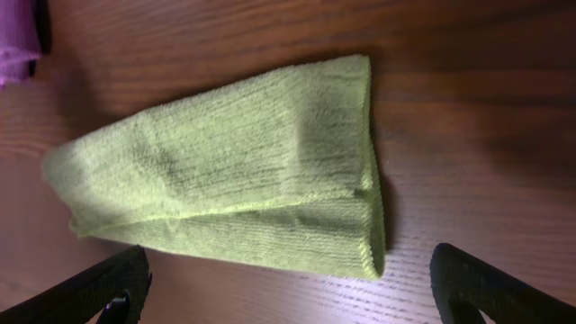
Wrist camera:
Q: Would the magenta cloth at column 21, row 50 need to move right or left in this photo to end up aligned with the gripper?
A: right
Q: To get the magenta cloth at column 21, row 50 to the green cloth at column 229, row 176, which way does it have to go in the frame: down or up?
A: down
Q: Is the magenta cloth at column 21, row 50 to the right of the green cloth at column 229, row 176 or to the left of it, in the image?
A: left
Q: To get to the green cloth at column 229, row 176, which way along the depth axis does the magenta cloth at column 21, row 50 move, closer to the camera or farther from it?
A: closer
